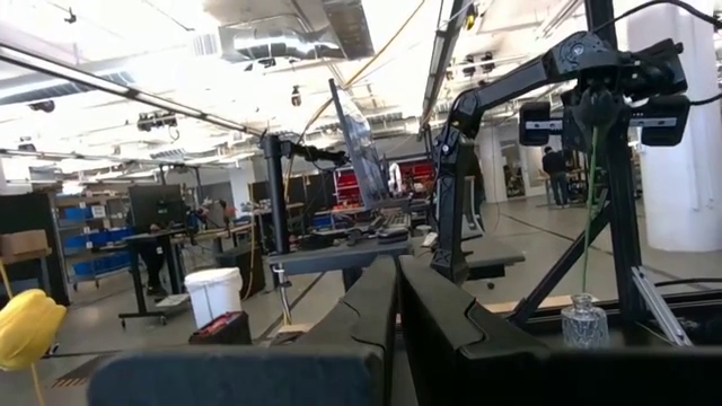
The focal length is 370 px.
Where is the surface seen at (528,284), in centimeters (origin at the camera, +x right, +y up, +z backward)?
(148.4, -70.9, -329.0)

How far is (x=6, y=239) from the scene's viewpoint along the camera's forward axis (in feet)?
9.944

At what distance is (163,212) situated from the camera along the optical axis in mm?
3956

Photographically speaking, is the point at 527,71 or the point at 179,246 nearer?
the point at 527,71

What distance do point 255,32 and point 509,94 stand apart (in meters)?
3.787

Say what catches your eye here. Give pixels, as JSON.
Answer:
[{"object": "clear glass vase", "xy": [581, 321]}]

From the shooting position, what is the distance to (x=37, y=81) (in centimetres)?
389.2

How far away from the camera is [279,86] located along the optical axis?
532.6 cm

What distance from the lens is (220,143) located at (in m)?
5.700

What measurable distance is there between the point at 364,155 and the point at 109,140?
568.9 centimetres

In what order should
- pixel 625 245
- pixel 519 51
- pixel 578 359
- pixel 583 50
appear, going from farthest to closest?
pixel 519 51, pixel 625 245, pixel 583 50, pixel 578 359

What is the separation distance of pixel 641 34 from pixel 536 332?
13.169ft

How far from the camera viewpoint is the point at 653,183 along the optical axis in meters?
3.537

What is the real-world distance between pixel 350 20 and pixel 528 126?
11.933 ft

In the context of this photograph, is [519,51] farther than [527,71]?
Yes

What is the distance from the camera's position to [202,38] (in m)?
3.740

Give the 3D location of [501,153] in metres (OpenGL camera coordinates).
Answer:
(2.083, 0.797, -5.542)

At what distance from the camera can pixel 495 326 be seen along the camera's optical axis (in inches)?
2.52
